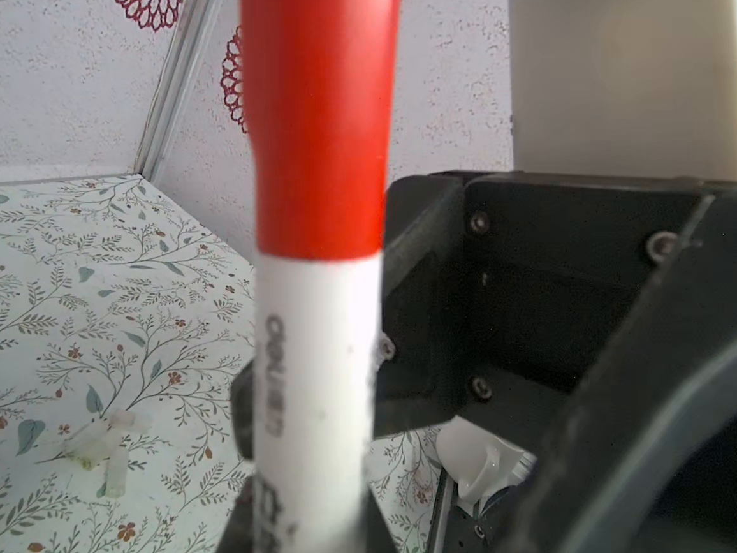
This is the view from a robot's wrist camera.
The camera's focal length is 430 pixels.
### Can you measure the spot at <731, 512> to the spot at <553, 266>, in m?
approx. 0.050 meters

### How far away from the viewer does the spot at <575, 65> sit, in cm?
approx. 10.3 centimeters

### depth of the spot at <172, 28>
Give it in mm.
approx. 708 millimeters

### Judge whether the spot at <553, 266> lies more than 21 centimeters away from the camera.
no

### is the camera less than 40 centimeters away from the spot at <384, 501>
no

